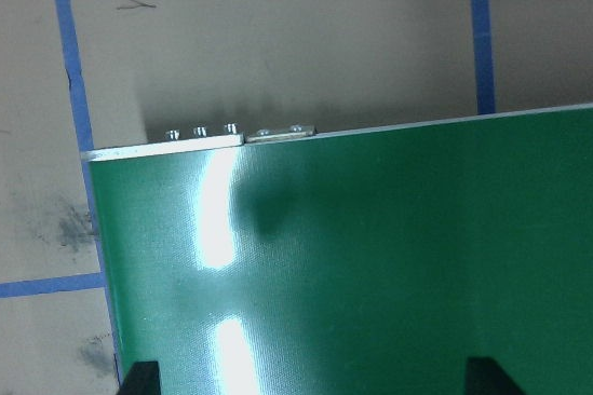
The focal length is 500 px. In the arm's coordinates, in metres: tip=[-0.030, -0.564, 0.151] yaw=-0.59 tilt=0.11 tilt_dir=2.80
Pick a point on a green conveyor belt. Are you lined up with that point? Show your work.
Green conveyor belt: pixel (407, 275)
Where the gripper would land: (312, 286)
Offset right in the image ≈ 0.045 m
Offset up in the image ≈ 0.006 m
Image right, in the arm's axes = (cos(yaw), sin(yaw)) = (cos(-0.59), sin(-0.59)) = (0.831, -0.556)
Image up, in the arm's axes = (-sin(yaw), cos(yaw)) = (0.556, 0.831)
Move = offset right × image right + offset up × image up = 0.045 × (0.831, -0.556) + 0.006 × (0.556, 0.831) = (0.041, -0.020) m
Goal = tip + move = (-0.030, -0.564) + (0.041, -0.020) = (0.011, -0.584) m
Distance to move = √(0.041² + (-0.020)²) = 0.046 m
Lined up (within 0.02 m)? 0.046 ≥ 0.02, so no
